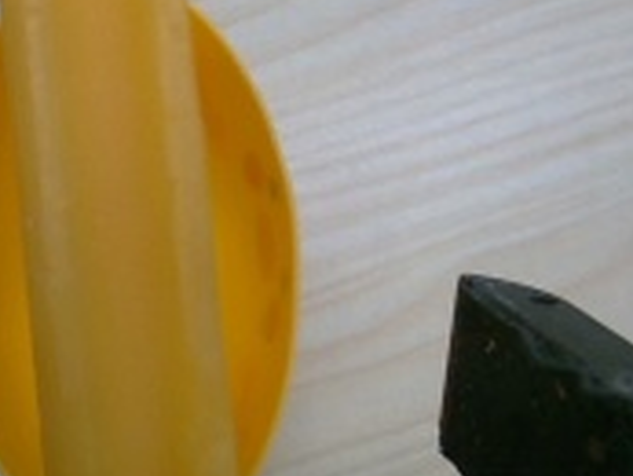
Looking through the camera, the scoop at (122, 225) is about 5.1 in away.
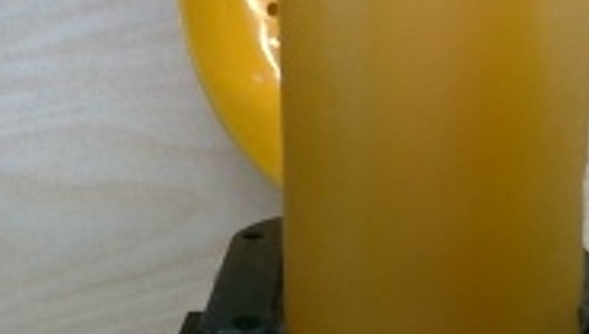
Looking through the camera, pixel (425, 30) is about 2.5 in away.
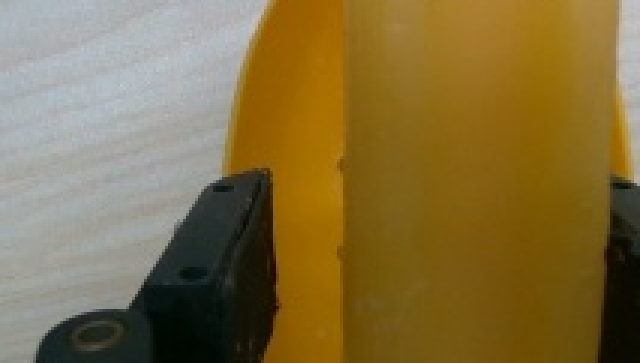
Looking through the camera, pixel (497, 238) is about 2.7 in away.
